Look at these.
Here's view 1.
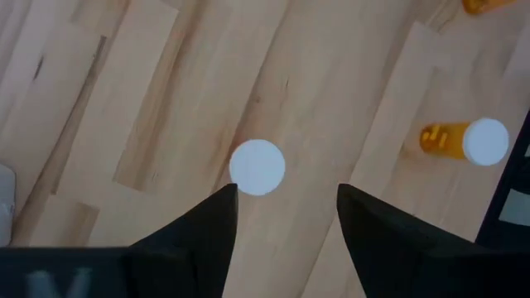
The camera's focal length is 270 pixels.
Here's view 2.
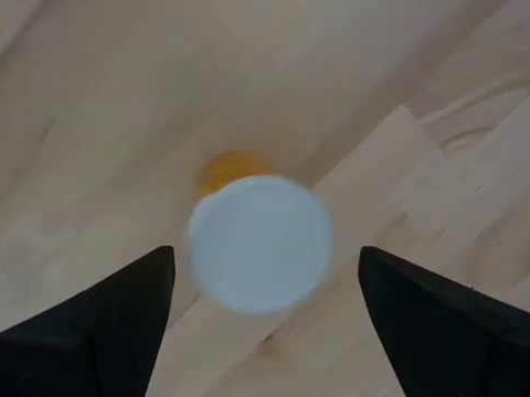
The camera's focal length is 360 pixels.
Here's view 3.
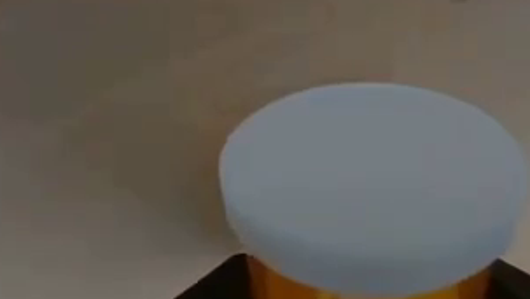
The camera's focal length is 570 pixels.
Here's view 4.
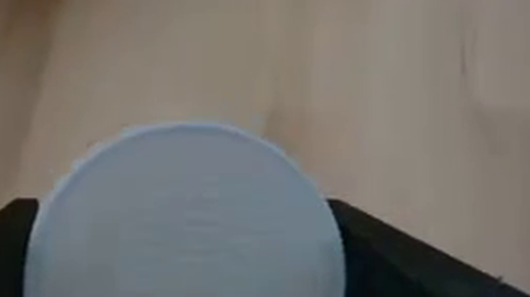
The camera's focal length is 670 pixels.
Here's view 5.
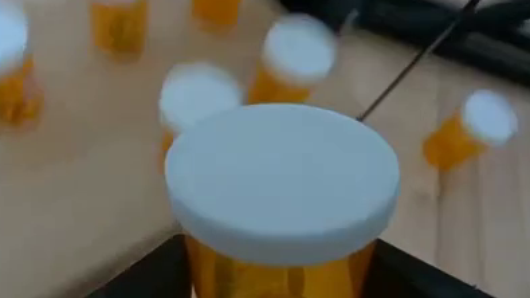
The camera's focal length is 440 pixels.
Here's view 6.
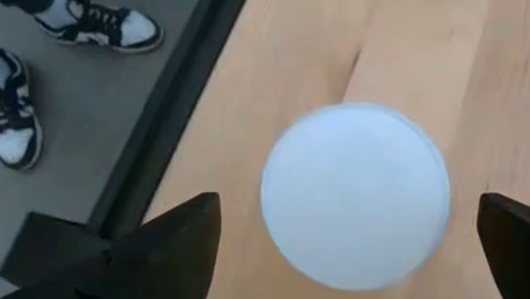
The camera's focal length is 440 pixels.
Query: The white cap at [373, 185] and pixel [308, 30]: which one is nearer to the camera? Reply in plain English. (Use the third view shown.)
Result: The closer one is the white cap at [373, 185].
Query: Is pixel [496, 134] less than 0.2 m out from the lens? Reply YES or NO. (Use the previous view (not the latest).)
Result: NO
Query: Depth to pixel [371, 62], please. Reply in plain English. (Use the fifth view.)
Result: Looks like 0.454 m.
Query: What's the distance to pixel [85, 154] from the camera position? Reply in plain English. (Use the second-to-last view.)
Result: Depth: 0.276 m.
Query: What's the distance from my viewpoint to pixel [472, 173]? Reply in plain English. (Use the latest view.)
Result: Roughly 0.159 m from the viewpoint.
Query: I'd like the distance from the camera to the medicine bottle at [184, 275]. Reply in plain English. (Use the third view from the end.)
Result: Maybe 0.093 m.
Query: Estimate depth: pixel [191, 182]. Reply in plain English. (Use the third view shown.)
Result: Looks like 0.106 m.
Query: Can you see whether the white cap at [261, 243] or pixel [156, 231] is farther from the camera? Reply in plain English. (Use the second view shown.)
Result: The farther one is pixel [156, 231].
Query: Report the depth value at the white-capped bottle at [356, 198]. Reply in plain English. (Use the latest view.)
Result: The white-capped bottle at [356, 198] sits about 0.101 m away.
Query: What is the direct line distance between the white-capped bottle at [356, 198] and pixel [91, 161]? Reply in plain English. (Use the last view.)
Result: It's about 1.066 m.
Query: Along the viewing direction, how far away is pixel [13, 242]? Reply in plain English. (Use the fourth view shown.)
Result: Its depth is about 0.084 m.
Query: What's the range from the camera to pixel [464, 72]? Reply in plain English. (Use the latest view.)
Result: Around 0.170 m.
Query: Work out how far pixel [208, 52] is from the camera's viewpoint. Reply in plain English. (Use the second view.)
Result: About 0.153 m.
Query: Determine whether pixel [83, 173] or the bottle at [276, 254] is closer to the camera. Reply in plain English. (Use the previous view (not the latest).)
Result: The bottle at [276, 254], it seems.
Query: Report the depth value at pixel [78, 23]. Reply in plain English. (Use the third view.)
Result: Depth: 0.088 m.
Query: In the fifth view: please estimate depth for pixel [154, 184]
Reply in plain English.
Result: Approximately 0.280 m.
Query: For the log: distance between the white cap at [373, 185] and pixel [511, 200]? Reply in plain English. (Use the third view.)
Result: About 0.019 m, straight-line.
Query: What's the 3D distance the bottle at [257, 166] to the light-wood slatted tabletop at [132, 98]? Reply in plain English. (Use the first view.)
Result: I'd say 0.140 m.
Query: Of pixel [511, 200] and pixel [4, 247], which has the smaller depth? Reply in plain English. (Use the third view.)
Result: Pixel [511, 200] is nearer.
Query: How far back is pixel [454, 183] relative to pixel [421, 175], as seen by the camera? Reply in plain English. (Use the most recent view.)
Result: 0.060 m behind.
